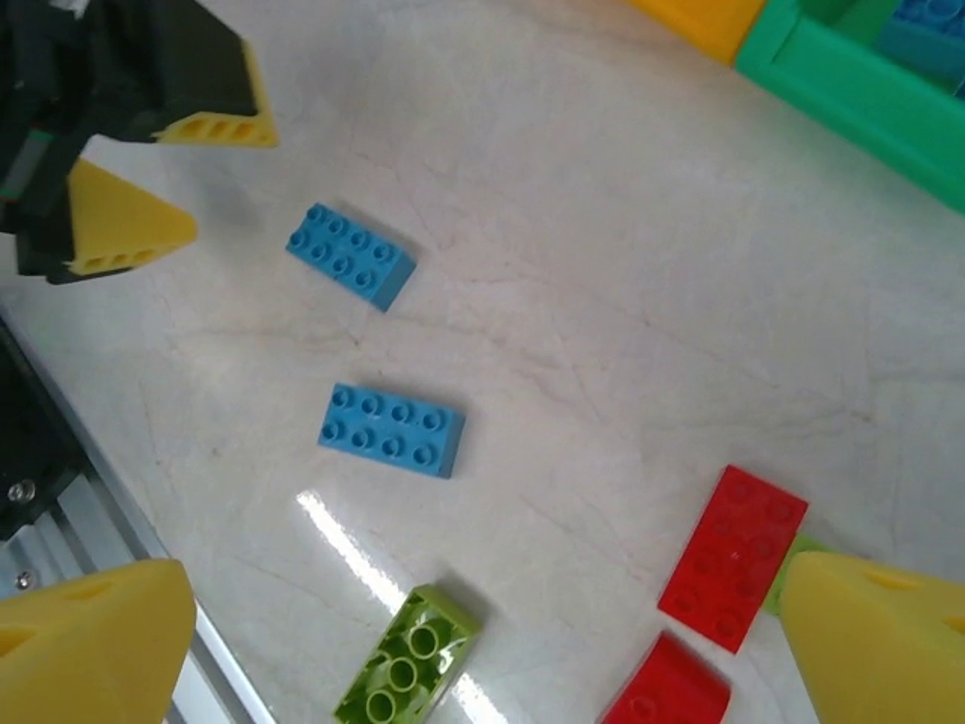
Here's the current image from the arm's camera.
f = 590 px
To push the lime green brick @ (407, 661) closer to the long red brick @ (735, 557), which way in the camera image should the gripper shove it, left or right?
Right
Suppose the long red brick @ (735, 557) and the lime green brick @ (407, 661) switched positions. On which side of the long red brick @ (735, 557) would the lime green brick @ (407, 661) then be, right or left?
Right
Treating the picture as a map oriented with north at the top, which is further south: the long red brick @ (735, 557) or the small red brick @ (664, 685)?
The small red brick
With y pointing up, when moving the mouse from the long red brick @ (735, 557) to the small red brick @ (664, 685), is the vertical offset negative or positive?
Negative
